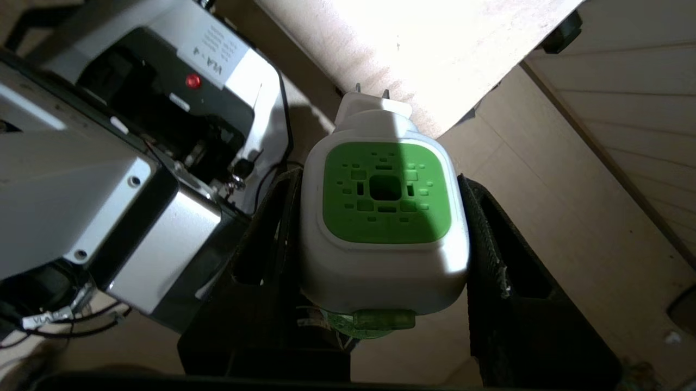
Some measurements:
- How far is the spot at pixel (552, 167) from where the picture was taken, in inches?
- Approx. 43.3 inches
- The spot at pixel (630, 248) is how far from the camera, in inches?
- Approx. 47.6 inches
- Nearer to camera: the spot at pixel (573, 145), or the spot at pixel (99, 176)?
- The spot at pixel (99, 176)
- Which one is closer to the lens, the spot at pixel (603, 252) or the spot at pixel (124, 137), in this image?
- The spot at pixel (124, 137)
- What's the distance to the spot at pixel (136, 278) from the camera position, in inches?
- Approx. 14.2 inches
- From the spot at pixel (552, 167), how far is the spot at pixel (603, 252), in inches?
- Approx. 15.2 inches
